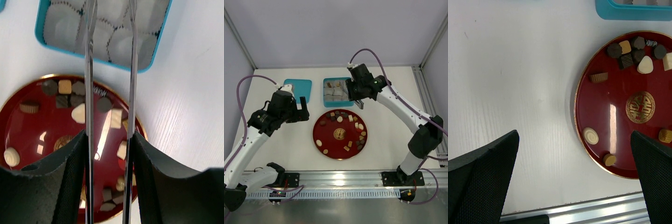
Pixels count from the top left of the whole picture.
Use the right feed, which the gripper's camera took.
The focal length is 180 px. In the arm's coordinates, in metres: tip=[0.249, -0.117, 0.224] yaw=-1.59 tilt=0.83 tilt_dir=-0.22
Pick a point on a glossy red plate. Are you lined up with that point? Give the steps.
Glossy red plate: pixel (605, 100)
Spot straight below the gripper: (551, 115)
Gap right in the image ≈ 0.108 m
Gap up in the image ≈ 0.029 m
Image right, in the arm's axes = (cos(yaw), sin(yaw)) = (cos(-1.59), sin(-1.59)) = (-0.019, -1.000)
Image up, in the arm's axes = (-sin(yaw), cos(yaw)) = (1.000, -0.019)
Move = gap right × image right + gap up × image up = 0.108 × (-0.019, -1.000) + 0.029 × (1.000, -0.019) = (0.027, -0.109) m
New position = tip + move = (0.249, -0.117) + (0.027, -0.109) = (0.276, -0.226) m
Distance to move = √(0.027² + (-0.109)²) = 0.112 m
Lined up (within 0.02 m)? 0.112 ≥ 0.02, so no
